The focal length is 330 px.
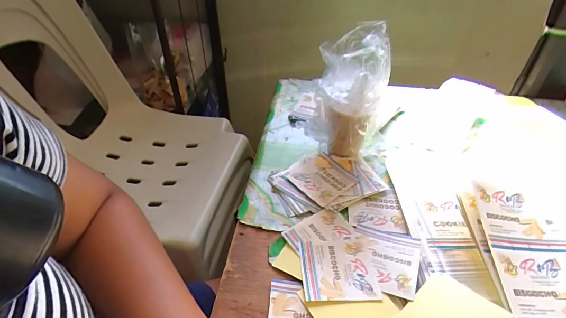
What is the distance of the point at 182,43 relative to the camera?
77.9cm

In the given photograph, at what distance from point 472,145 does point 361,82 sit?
235mm

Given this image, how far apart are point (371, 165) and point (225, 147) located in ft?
0.970

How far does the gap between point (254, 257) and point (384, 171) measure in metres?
0.216

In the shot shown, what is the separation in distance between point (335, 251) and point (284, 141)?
19.8cm

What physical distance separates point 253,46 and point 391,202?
2.083 feet

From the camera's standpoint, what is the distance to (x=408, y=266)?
334 mm

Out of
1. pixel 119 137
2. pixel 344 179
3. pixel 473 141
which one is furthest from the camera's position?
pixel 119 137

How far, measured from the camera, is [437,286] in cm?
31.1

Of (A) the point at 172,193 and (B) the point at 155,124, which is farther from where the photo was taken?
(B) the point at 155,124

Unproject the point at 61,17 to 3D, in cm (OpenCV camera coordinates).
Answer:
(-40.0, -25.7, 59.2)

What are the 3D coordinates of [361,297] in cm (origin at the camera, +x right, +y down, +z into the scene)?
(7.4, 13.2, 31.1)

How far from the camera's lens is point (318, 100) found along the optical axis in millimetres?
411

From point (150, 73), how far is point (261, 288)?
631 millimetres

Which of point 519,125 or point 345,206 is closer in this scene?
point 345,206

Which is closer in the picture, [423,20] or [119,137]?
[119,137]

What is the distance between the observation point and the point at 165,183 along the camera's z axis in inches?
23.44

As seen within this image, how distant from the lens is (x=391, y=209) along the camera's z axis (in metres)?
0.400

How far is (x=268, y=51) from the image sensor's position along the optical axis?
2.878 feet

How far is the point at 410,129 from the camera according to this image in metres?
0.506

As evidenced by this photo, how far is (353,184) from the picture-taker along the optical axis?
0.417m

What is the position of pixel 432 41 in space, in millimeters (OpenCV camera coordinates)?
(382, -300, 837)

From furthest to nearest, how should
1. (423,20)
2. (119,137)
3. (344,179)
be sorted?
(423,20)
(119,137)
(344,179)
